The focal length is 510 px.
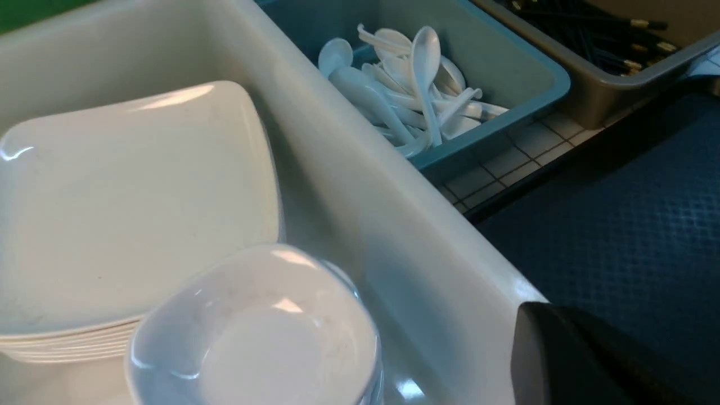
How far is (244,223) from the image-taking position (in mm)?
406

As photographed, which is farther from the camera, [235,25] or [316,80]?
[235,25]

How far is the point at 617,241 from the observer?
45.3cm

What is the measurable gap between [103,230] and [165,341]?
0.558ft

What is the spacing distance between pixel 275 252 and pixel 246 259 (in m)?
0.018

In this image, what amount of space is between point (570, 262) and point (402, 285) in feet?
0.545

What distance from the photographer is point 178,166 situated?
17.57 inches

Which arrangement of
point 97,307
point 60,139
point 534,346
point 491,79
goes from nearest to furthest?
point 534,346
point 97,307
point 60,139
point 491,79

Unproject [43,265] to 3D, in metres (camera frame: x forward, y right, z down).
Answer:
(0.390, -0.243, 0.044)

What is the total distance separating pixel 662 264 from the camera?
0.435 metres

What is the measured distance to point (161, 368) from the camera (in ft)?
0.900

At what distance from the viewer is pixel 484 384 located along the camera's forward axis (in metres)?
0.321

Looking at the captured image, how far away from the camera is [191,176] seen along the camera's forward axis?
44.0 centimetres

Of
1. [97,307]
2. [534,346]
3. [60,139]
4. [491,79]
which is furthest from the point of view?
[491,79]

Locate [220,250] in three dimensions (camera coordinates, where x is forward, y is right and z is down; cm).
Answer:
(39.4, -11.0, 3.2)

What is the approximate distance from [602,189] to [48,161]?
50.7 centimetres

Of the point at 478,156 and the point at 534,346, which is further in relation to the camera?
the point at 478,156

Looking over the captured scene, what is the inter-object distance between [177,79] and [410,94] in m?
0.238

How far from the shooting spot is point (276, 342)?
29.7 centimetres

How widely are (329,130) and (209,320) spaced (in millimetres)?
160

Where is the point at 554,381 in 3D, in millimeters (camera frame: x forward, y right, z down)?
(80, 30, 27)

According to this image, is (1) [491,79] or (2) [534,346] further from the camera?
(1) [491,79]

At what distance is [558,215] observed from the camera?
473mm
